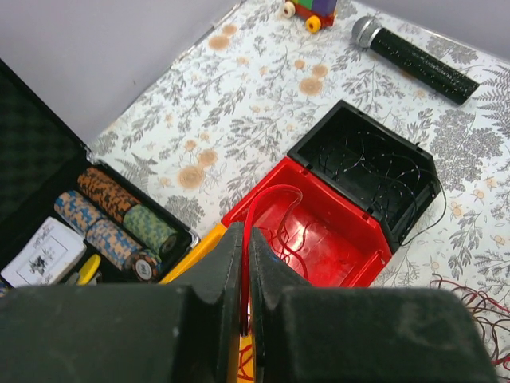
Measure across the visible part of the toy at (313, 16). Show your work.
True size ~ 9.8 cm
Opposite edges: (284, 16), (335, 16)
Size in the image = 335 - 284 = 51 px
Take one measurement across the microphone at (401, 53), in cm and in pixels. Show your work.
True size ~ 22.5 cm
Opposite edges: (355, 24), (469, 96)
Size in the image = sqrt((469 - 355)**2 + (96 - 24)**2) = 135 px
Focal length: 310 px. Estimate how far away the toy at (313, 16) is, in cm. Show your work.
Distance from the camera = focal length * true size / size in the image = 310 * 9.8 / 51 = 59.6 cm
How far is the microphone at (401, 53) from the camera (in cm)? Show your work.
Distance from the camera = focal length * true size / size in the image = 310 * 22.5 / 135 = 51.7 cm
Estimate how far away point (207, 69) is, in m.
0.574
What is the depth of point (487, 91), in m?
0.526
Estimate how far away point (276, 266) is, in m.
0.092
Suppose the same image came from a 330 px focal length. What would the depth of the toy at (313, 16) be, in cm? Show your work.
Distance from the camera = focal length * true size / size in the image = 330 * 9.8 / 51 = 63.4 cm
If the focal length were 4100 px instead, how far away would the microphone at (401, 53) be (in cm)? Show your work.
Distance from the camera = focal length * true size / size in the image = 4100 * 22.5 / 135 = 683.3 cm
